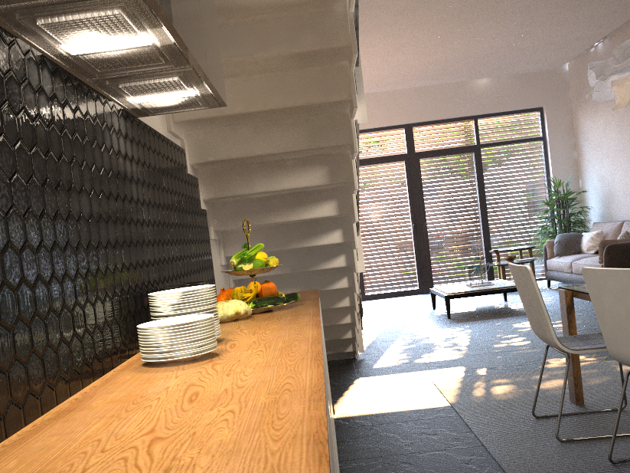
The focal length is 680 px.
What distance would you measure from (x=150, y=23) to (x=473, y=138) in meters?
10.7

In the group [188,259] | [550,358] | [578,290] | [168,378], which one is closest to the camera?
[168,378]

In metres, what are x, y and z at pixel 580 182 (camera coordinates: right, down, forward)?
(4.44, -0.90, 11.54)

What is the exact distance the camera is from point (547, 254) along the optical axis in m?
10.3

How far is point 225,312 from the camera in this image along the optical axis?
2.71 m

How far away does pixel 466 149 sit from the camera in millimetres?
11700

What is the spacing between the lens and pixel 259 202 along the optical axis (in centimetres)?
411

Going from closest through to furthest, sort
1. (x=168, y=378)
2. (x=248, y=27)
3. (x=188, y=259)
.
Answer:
(x=168, y=378)
(x=248, y=27)
(x=188, y=259)

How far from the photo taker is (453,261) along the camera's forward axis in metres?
11.8

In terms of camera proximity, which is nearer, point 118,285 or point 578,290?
point 118,285

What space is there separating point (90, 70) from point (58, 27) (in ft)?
1.20

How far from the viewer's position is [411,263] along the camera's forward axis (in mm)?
11757

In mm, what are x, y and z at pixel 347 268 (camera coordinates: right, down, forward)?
(241, 237, 4989)

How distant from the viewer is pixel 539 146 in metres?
11.8

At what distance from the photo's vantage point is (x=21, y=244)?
4.59ft

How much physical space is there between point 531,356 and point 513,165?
22.0ft

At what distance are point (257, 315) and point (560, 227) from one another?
9045 mm

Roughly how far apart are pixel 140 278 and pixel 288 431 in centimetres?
136

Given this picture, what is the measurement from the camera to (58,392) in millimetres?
1485

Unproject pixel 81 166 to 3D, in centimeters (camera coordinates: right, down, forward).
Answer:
(-64, -19, 184)

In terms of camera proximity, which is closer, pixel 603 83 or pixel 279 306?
pixel 279 306

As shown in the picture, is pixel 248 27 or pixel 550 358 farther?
pixel 550 358

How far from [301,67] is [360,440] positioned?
2088 millimetres
